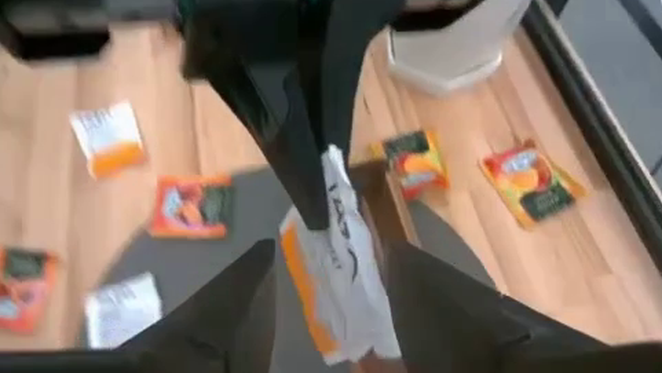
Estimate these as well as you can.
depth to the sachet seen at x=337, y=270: 14.8cm
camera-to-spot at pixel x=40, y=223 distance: 42.3cm
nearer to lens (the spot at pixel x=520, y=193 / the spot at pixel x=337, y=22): The spot at pixel x=337, y=22
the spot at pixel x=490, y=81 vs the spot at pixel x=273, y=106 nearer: The spot at pixel x=273, y=106
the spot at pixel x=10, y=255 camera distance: 40.6cm
